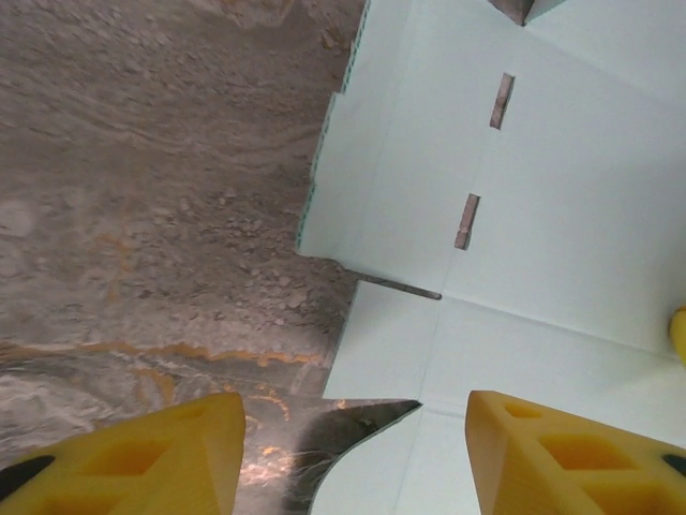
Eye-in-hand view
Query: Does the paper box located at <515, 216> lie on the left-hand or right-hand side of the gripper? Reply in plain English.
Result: From the hand's current position, the paper box located at <515, 216> is to the right.
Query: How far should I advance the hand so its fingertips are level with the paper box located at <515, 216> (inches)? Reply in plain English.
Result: The forward distance from the fingertips along the gripper's pointing direction to the paper box located at <515, 216> is 3.2 in.
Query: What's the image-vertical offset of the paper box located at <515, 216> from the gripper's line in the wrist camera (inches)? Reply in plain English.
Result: Relative to where the jaws point in the wrist view, the paper box located at <515, 216> is 0.7 in up.
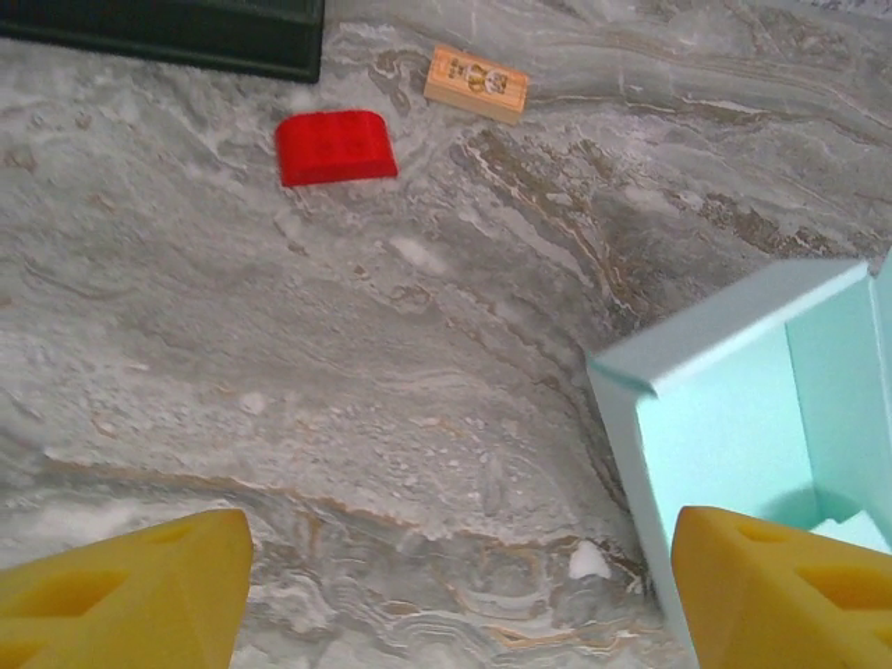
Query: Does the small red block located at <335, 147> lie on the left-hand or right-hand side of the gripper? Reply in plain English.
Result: From the hand's current position, the small red block located at <335, 147> is to the left.
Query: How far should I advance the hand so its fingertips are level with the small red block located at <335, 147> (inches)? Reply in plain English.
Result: The forward distance from the fingertips along the gripper's pointing direction to the small red block located at <335, 147> is 9.1 in.
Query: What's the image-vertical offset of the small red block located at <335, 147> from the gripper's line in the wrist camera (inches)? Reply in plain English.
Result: Relative to where the jaws point in the wrist view, the small red block located at <335, 147> is 1.5 in up.
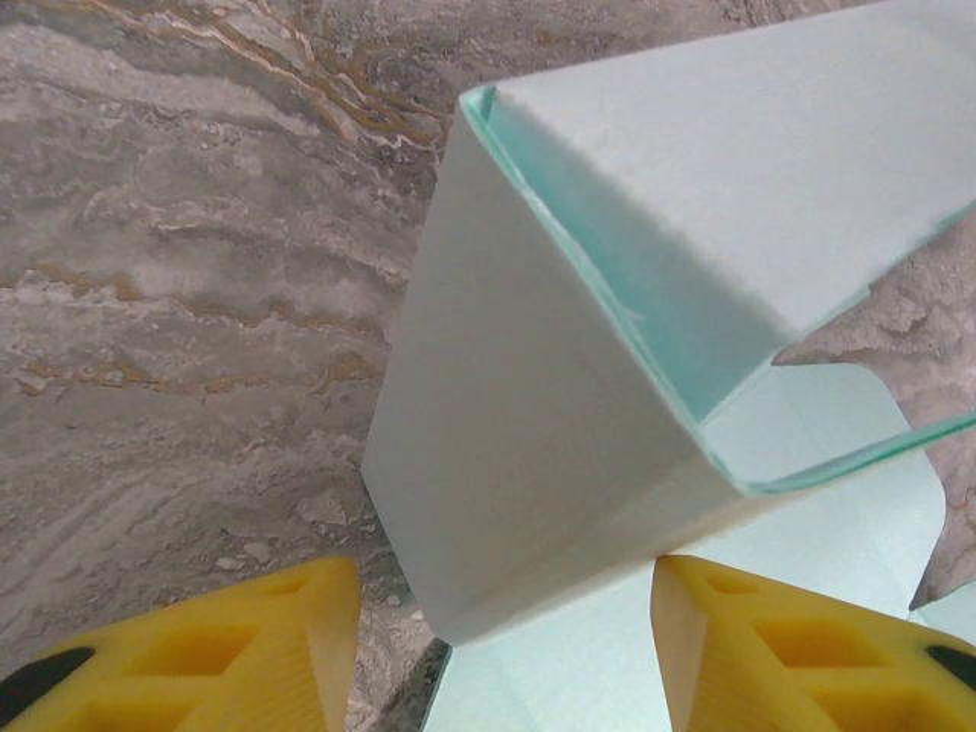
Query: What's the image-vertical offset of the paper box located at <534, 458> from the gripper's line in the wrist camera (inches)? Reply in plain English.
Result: Relative to where the jaws point in the wrist view, the paper box located at <534, 458> is 1.2 in up.
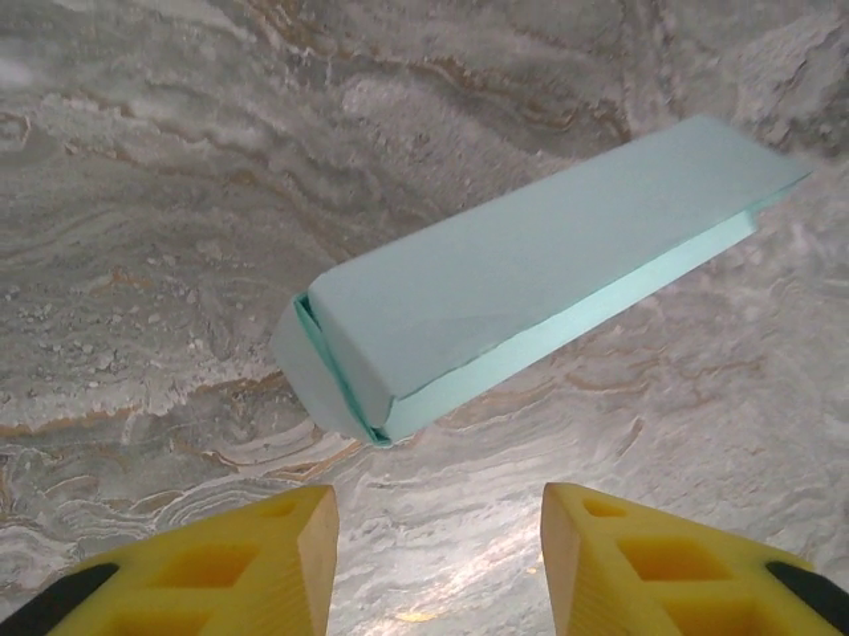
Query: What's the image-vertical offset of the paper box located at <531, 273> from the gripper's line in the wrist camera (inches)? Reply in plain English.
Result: Relative to where the jaws point in the wrist view, the paper box located at <531, 273> is 1.1 in up.
